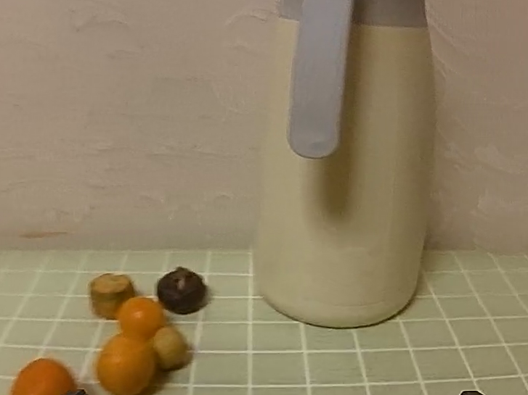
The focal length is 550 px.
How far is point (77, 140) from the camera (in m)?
0.461
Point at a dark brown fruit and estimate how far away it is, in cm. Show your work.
Location: (179, 288)
Edge pixels: (165, 275), (198, 308)
Size in the image = √((198 - 165)² + (308 - 275)²) = 47 px
Physical size ≈ 3.6 cm
Depth = focal length · physical size / size in the image = 550 · 3.6 / 47 = 42.1 cm
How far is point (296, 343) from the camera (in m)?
0.380
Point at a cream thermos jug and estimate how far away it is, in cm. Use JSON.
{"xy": [337, 17], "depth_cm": 26.0}
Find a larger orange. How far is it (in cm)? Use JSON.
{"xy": [42, 380], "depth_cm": 29.0}
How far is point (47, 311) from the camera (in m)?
0.406
